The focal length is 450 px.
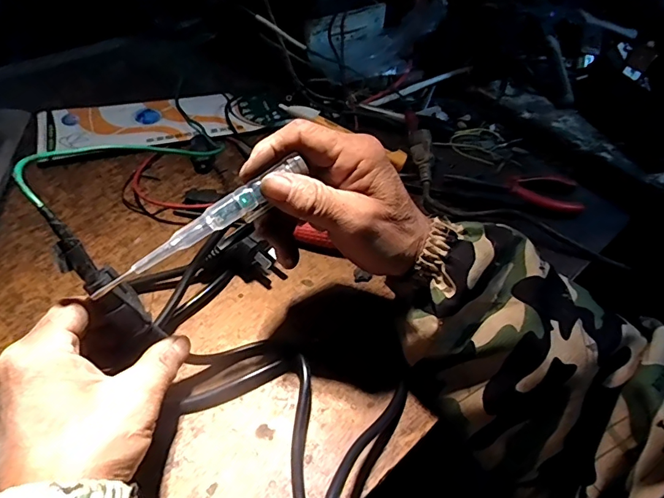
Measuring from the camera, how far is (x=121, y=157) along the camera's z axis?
0.477m

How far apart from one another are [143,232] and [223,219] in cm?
17.5

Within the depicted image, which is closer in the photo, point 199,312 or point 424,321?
point 424,321

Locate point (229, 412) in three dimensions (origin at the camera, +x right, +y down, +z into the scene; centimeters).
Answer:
(-7.0, 11.3, 31.9)

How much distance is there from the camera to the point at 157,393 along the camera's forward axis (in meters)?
0.263

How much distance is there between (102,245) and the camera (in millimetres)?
400

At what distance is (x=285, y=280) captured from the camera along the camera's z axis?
39.2cm

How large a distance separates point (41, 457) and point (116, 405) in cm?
3.6

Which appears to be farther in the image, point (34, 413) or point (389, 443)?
point (389, 443)

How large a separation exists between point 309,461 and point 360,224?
162 millimetres

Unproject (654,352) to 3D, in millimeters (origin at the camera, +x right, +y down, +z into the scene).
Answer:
(228, 73, 305)

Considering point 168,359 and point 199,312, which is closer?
point 168,359

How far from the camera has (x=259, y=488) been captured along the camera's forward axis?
0.290 m

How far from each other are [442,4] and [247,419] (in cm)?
66.0

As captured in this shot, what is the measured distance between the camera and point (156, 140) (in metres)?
0.490

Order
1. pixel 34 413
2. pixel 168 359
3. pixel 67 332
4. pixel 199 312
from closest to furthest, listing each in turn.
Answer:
pixel 34 413, pixel 67 332, pixel 168 359, pixel 199 312

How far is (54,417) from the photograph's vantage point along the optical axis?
0.228 m

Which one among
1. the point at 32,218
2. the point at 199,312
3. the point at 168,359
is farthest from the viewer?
the point at 32,218

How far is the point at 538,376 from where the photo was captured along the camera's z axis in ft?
0.935

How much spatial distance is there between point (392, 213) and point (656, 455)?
22.6 centimetres

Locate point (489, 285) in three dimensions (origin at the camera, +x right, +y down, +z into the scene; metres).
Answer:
(0.104, 0.024, 0.291)

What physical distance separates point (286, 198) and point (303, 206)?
1.1 centimetres

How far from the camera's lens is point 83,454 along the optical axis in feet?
0.732
